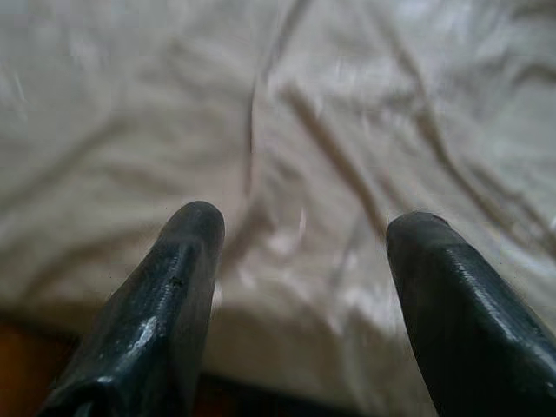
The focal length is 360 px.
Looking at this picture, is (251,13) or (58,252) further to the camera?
(251,13)

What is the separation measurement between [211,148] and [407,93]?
0.234 metres

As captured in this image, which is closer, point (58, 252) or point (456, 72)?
point (58, 252)

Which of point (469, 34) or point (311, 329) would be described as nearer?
point (311, 329)

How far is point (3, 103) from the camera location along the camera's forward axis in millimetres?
308

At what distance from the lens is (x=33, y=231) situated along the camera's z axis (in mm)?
275

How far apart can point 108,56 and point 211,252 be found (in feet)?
1.127

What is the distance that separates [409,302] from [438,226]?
2.1cm

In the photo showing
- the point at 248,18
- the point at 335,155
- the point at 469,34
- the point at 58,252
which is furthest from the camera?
the point at 469,34

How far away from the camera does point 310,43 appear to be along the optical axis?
0.403 m

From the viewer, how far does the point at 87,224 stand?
11.02 inches

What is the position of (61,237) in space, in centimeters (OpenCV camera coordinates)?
(-17.2, 2.1, 27.5)

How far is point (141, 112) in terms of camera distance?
1.068 feet

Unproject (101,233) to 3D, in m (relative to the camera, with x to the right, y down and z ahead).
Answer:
(-0.141, 0.018, 0.278)

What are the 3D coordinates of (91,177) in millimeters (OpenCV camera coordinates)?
(-158, -28, 295)

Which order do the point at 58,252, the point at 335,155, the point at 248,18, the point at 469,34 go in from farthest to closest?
1. the point at 469,34
2. the point at 248,18
3. the point at 335,155
4. the point at 58,252

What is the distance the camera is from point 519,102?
437mm

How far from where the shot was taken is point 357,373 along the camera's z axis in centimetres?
29.7

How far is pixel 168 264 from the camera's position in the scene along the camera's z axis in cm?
6.6

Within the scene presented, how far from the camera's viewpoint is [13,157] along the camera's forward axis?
292 millimetres

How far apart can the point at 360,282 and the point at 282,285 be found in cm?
6.8

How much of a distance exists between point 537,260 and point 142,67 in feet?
1.436

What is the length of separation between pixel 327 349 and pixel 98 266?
7.71 inches
